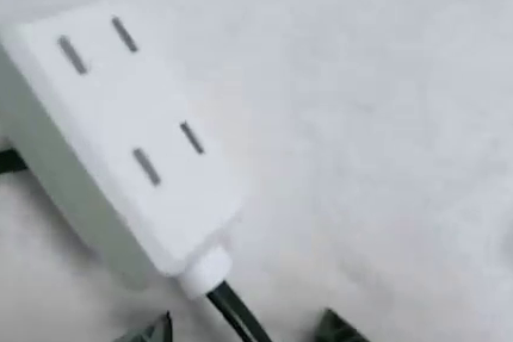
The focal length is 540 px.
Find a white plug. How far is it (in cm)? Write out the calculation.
Pixel: (80, 91)
Opposite edges: (39, 20), (214, 286)
Apparent size = sqrt((214 - 39)^2 + (286 - 20)^2) = 318 px
Real size: about 5.9 cm
Distance = focal length * real size / apparent size = 540 * 5.9 / 318 = 10.0 cm
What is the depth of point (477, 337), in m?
0.127
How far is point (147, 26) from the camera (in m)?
0.115
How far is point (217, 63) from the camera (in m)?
0.117
